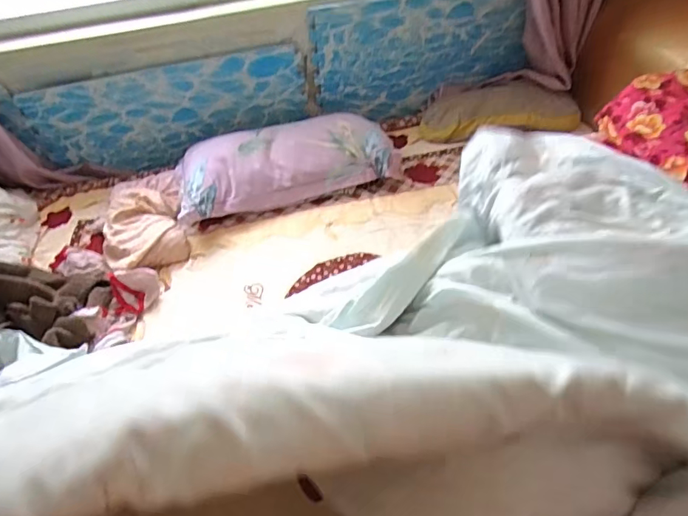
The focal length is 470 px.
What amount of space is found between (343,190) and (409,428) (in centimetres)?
120.3

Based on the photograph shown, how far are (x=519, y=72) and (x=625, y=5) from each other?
345 mm

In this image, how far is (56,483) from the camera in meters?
0.264

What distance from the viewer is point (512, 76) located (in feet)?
5.750

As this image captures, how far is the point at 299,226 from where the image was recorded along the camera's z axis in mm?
1444

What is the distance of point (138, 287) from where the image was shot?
4.213 ft

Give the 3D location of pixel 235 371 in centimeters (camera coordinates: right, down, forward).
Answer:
(-8.9, 9.2, 37.5)

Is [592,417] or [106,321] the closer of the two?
[592,417]

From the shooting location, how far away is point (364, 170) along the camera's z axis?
151.1 cm

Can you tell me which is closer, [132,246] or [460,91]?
[132,246]

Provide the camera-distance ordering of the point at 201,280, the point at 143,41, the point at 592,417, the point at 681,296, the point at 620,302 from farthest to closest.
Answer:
the point at 143,41
the point at 201,280
the point at 620,302
the point at 681,296
the point at 592,417

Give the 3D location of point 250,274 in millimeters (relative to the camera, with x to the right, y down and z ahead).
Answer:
(-268, 46, 1320)

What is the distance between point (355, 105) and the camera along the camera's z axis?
1.837 m

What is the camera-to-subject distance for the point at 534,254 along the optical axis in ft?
2.315

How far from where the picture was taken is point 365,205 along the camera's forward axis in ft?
4.822

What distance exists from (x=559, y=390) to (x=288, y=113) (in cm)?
158.7

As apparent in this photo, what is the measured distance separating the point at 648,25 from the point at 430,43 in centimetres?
64.4

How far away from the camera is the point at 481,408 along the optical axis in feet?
1.252

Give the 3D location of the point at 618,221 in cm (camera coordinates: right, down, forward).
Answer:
(46.3, -6.2, 83.0)

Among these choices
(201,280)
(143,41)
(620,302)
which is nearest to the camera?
(620,302)

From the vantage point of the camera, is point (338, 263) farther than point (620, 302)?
Yes

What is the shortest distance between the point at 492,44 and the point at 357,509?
1.704 m

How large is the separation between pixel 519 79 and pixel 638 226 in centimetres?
110.3
